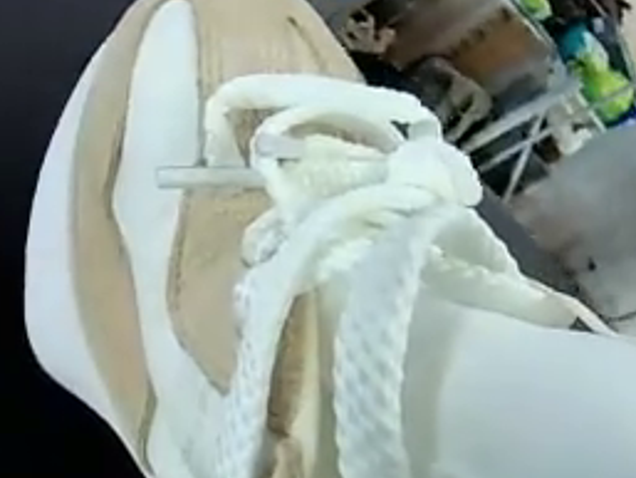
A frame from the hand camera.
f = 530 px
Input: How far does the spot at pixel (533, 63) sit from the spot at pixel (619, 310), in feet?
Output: 4.5
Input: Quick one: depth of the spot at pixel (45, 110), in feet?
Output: 0.8
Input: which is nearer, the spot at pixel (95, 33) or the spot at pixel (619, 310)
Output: spot at pixel (95, 33)
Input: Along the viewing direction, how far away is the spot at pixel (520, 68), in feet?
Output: 6.1
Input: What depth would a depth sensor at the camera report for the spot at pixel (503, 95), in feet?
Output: 6.4
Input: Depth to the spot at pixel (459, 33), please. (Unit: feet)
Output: 6.0
